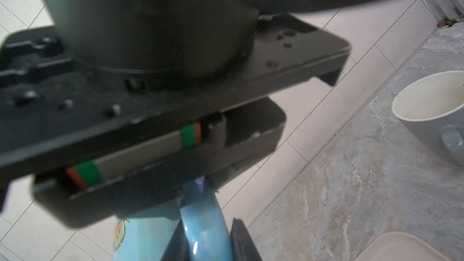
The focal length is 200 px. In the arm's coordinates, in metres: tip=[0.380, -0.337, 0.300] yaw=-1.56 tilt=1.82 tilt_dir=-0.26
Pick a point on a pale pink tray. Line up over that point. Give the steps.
Pale pink tray: at (398, 256)
Where the gripper would land: below the picture
Error right in the picture ≈ 0.075 m
Error up in the picture ≈ 0.142 m
Picture right, in the arm's axes = (cos(yaw), sin(yaw)) = (cos(-1.56), sin(-1.56)) = (0.011, -1.000)
Picture up, in the arm's axes = (-sin(yaw), cos(yaw)) = (1.000, 0.011)
Move = error right × picture right + error up × picture up = 0.075 × (0.011, -1.000) + 0.142 × (1.000, 0.011) = (0.143, -0.073) m
Goal = tip + move = (0.380, -0.337) + (0.143, -0.073) = (0.523, -0.410) m
Length of the move = √(0.143² + (-0.073)²) = 0.161 m
Lined up before the move (within 0.02 m)? 0.161 ≥ 0.02, so no
